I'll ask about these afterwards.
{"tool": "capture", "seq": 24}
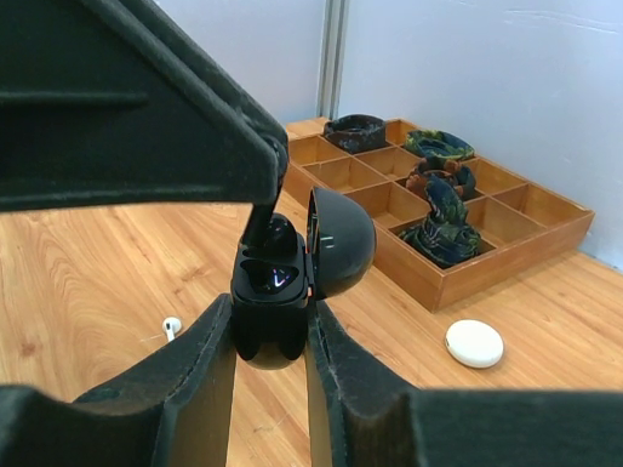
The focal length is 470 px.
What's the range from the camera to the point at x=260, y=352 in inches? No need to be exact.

5

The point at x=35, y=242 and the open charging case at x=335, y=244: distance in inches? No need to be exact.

20

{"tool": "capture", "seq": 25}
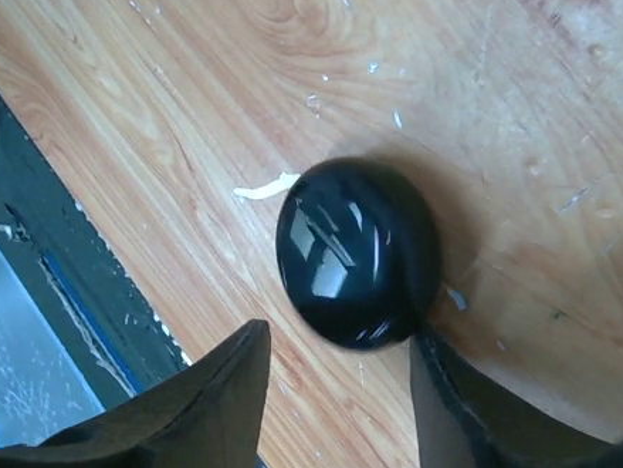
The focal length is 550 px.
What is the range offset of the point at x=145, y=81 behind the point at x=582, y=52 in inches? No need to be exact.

4

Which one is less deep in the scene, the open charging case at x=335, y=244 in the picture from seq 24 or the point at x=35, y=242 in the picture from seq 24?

open charging case at x=335, y=244 in the picture from seq 24

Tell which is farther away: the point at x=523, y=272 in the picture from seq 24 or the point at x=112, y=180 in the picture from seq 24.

point at x=523, y=272 in the picture from seq 24

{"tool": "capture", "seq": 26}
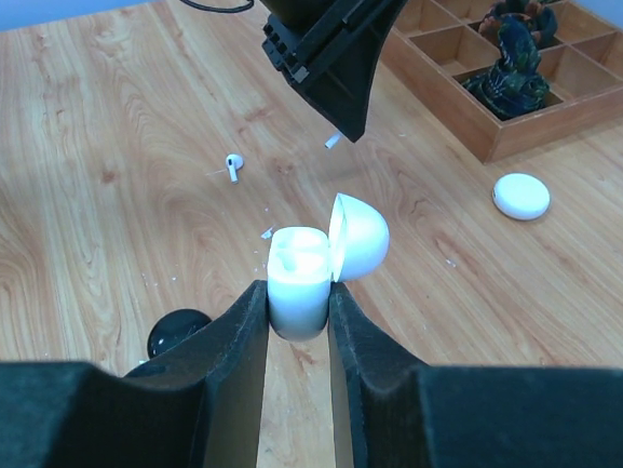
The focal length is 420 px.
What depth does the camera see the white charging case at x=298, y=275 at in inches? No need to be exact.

5

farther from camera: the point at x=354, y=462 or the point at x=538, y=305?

point at x=538, y=305

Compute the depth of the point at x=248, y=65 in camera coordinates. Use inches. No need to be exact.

21

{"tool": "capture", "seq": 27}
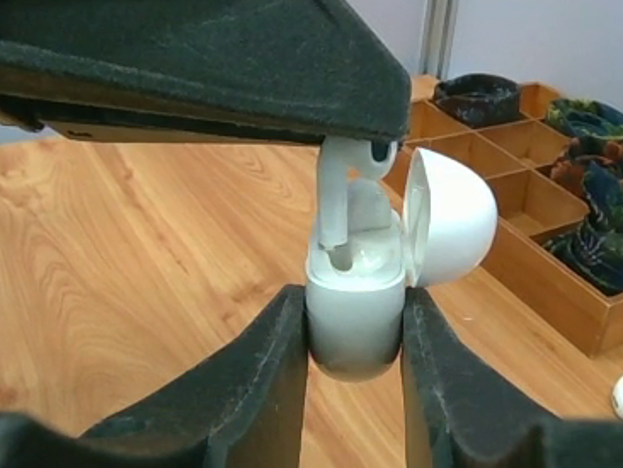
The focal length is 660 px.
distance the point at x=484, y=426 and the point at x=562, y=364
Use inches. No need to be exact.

16

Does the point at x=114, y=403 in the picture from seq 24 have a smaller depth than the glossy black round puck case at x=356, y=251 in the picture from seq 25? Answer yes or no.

Yes.

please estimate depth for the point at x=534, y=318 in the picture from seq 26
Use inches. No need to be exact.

13

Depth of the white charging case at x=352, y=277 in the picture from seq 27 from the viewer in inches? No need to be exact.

5

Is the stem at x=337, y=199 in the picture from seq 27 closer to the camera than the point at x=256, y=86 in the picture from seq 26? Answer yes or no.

Yes.

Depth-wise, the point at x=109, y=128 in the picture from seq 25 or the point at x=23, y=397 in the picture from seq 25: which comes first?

point at x=109, y=128 in the picture from seq 25

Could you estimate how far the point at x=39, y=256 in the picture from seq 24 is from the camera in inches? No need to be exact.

20

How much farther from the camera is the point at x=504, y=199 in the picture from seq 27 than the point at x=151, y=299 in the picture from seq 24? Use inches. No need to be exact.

5

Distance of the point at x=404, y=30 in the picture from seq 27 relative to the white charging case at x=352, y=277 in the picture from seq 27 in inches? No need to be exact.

32

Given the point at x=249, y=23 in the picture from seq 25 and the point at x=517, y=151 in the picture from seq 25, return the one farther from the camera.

point at x=249, y=23 in the picture from seq 25

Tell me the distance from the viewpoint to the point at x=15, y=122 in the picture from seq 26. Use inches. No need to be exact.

18

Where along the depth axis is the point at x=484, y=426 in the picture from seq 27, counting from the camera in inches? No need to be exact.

3

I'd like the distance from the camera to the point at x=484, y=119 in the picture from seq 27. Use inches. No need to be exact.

26

